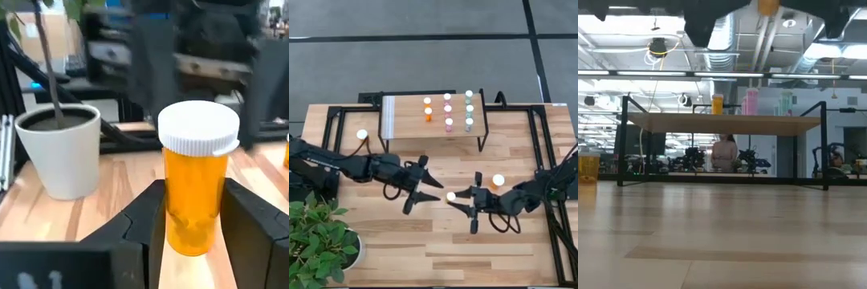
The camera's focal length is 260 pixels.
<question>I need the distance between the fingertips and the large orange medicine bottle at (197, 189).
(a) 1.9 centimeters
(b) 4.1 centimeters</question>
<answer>(a)</answer>
